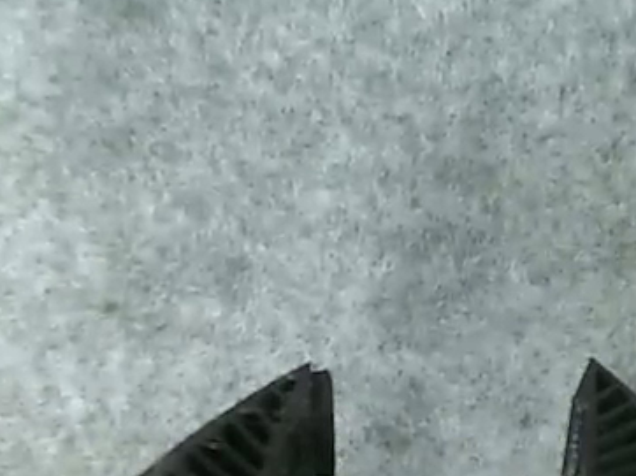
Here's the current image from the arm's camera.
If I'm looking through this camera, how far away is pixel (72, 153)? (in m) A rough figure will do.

roughly 0.14 m

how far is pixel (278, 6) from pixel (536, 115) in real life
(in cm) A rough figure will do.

roughly 5 cm

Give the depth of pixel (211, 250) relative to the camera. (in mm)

roughly 138 mm

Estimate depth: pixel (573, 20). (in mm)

roughly 133 mm

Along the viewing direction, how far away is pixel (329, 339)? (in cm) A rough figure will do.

roughly 14 cm

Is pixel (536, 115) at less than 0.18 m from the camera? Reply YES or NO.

YES

